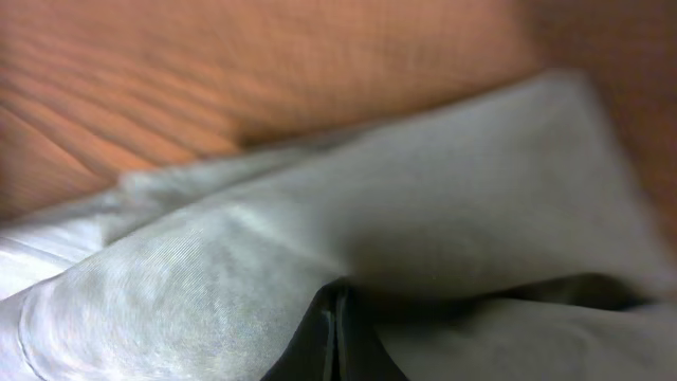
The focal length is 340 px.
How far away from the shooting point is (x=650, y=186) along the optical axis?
12.2 centimetres

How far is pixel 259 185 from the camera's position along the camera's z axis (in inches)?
6.09

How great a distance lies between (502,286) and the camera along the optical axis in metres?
0.132

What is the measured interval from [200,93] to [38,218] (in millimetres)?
123

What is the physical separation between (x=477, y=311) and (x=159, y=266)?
0.140m

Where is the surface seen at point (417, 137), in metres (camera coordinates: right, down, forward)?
(0.034, -0.021, 0.141)

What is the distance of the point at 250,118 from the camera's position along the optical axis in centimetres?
16.4

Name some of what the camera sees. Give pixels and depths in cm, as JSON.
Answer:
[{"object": "cloth", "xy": [445, 212], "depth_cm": 13.6}]

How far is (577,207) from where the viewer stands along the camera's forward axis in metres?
0.125

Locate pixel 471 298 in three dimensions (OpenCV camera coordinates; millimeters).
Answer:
(53, 43, 134)

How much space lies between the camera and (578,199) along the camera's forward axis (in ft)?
0.412

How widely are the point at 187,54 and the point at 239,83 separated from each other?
0.035 metres

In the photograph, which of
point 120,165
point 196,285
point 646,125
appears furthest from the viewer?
point 120,165

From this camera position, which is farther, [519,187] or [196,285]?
[196,285]

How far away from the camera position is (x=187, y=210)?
162mm

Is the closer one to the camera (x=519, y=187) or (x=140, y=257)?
(x=519, y=187)

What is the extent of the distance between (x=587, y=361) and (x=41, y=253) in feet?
0.866

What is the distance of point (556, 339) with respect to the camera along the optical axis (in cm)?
12.2
